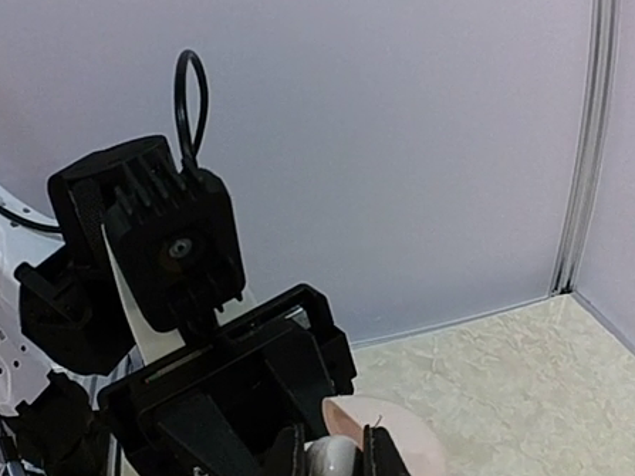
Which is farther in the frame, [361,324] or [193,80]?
[361,324]

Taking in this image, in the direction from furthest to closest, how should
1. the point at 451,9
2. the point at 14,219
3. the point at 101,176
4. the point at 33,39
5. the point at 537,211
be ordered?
the point at 537,211, the point at 451,9, the point at 33,39, the point at 14,219, the point at 101,176

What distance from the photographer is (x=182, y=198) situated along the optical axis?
4.85 inches

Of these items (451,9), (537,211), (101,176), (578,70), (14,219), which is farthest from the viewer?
(537,211)

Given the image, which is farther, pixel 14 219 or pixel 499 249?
pixel 499 249

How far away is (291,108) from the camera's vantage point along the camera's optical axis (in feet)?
1.81

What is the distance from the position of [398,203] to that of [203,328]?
500mm

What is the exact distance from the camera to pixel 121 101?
0.50 meters

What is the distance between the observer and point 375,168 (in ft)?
2.01

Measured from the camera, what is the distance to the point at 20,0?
16.46 inches

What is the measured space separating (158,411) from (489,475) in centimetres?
44.5

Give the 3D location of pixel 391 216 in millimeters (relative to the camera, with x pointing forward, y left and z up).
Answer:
(650, -100, 28)

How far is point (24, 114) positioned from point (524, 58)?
0.64 metres

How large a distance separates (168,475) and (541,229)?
2.322 feet

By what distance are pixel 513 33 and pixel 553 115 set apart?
5.75 inches

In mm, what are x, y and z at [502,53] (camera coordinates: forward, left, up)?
(575, -244, 241)

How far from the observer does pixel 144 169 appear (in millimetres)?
127

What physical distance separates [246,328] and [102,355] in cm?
12.3

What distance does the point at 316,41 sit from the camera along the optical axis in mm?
520

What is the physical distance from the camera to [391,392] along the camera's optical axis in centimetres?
59.3

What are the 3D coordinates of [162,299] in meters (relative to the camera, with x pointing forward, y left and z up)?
(0.140, 0.046, -0.019)

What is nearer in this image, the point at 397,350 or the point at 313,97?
the point at 313,97

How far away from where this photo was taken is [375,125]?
584mm
